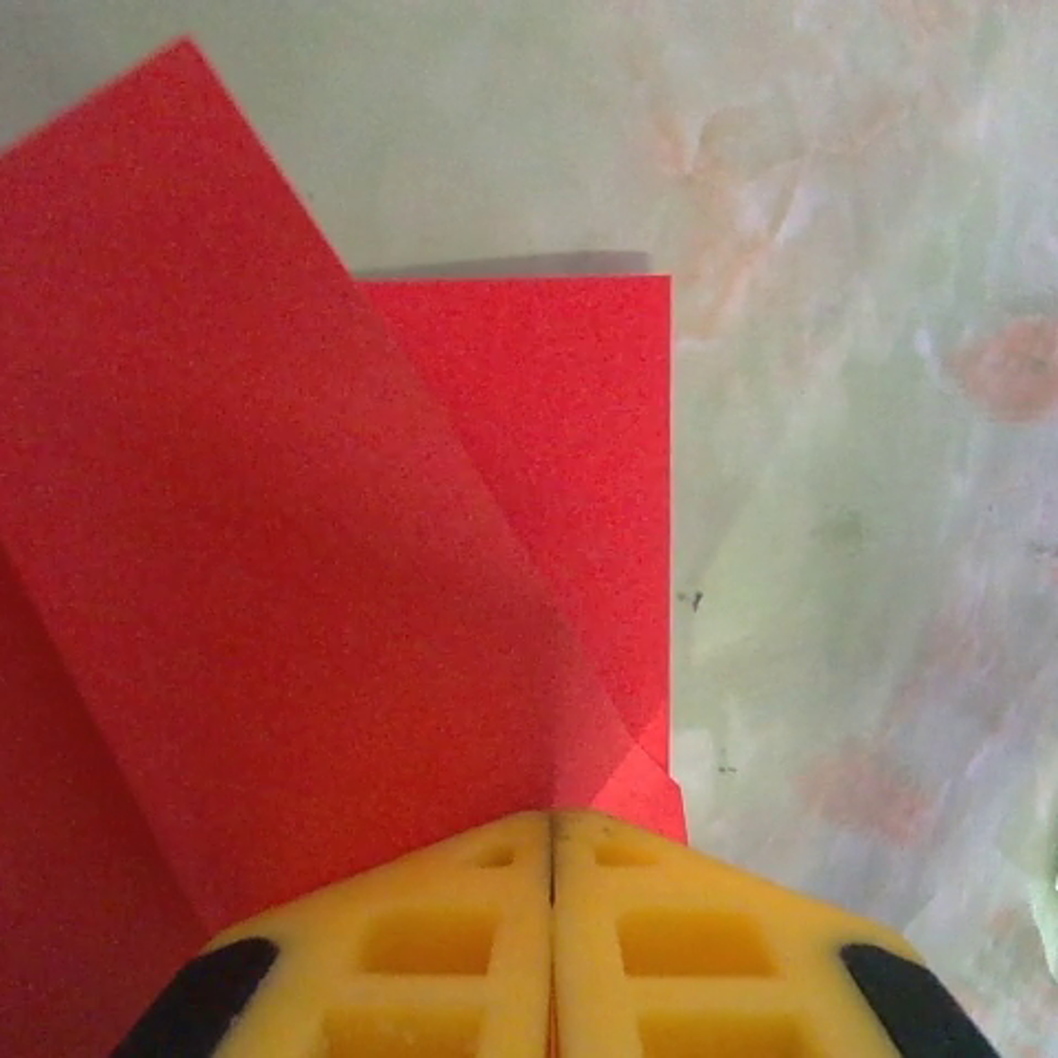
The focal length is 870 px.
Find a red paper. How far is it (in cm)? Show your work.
Location: (325, 660)
Edge pixels: (9, 154), (431, 841)
Size in pixels = √((431 - 9)² + (841 - 154)²) = 806 px
True size ≈ 6.3 cm
Distance = focal length × true size / size in pixels = 870 × 6.3 / 806 = 6.8 cm
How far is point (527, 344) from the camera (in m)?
0.083
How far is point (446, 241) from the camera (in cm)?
7.7
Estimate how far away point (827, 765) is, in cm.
14.8
